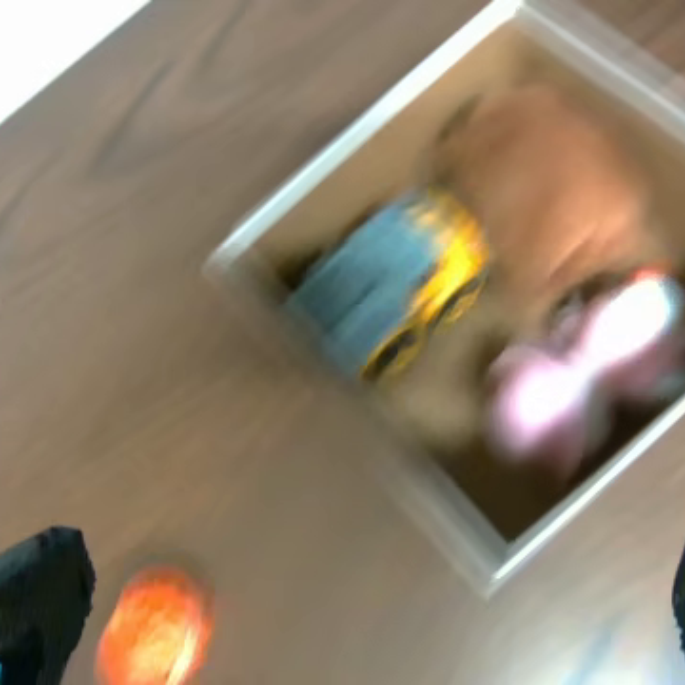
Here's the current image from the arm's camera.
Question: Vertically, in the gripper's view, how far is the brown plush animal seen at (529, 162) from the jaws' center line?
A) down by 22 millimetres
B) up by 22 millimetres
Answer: B)

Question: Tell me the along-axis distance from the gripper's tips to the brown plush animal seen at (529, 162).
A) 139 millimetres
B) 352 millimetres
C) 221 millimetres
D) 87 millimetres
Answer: C)

